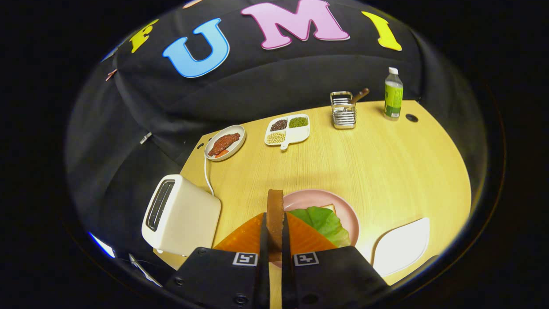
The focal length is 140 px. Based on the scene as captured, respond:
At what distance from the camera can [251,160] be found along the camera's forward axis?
46.9 centimetres

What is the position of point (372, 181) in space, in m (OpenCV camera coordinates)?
(0.222, 0.067, 0.268)

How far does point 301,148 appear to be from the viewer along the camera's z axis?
1.400ft

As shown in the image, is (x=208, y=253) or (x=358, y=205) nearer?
(x=208, y=253)

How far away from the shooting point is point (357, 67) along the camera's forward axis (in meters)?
0.406

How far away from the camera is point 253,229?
10.8cm

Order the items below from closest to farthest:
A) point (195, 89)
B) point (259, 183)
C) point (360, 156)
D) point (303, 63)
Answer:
1. point (360, 156)
2. point (259, 183)
3. point (303, 63)
4. point (195, 89)

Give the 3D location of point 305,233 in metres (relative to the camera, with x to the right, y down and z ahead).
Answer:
(0.025, 0.074, 0.100)

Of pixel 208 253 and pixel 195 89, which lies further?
pixel 195 89

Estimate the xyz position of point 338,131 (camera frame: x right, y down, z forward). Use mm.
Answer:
(199, -82, 414)

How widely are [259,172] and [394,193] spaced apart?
0.363 m

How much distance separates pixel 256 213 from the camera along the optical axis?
0.323 m

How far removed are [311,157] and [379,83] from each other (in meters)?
0.521

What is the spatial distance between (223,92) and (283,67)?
294 millimetres

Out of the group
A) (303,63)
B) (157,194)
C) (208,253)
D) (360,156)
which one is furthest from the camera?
(303,63)

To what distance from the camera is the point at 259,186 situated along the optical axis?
38.2cm

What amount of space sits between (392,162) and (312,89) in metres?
0.445

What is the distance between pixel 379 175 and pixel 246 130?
1.781 feet

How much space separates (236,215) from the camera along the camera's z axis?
1.103 ft

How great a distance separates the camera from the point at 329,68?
1.443ft

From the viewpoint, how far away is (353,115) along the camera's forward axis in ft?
1.225

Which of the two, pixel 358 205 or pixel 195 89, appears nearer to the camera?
pixel 358 205

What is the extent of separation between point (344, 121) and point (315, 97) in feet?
0.788
